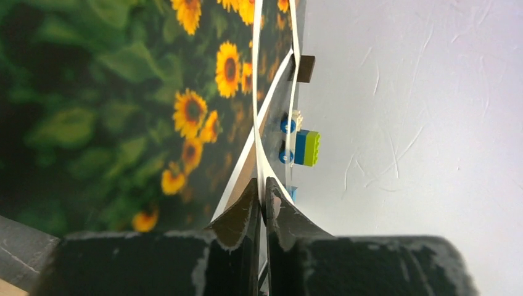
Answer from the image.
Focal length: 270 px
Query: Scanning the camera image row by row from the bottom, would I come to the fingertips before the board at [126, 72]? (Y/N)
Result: Y.
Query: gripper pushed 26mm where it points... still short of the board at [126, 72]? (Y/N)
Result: Y.
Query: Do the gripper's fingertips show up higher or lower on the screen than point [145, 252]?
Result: Higher.
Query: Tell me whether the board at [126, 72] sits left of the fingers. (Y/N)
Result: Y.
